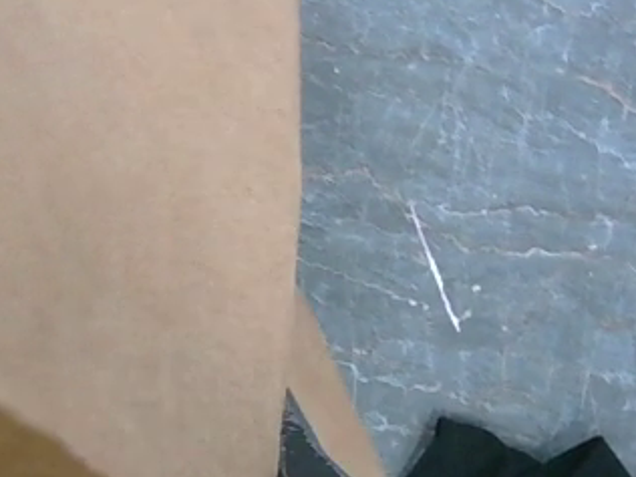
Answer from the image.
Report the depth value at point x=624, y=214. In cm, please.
about 47.3 centimetres
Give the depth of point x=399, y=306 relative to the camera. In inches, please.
about 17.3 inches
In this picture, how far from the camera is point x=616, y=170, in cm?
about 47.5 centimetres
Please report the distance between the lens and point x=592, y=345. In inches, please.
about 18.2 inches
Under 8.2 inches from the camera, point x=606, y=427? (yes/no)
no
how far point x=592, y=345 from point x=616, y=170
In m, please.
about 0.094 metres
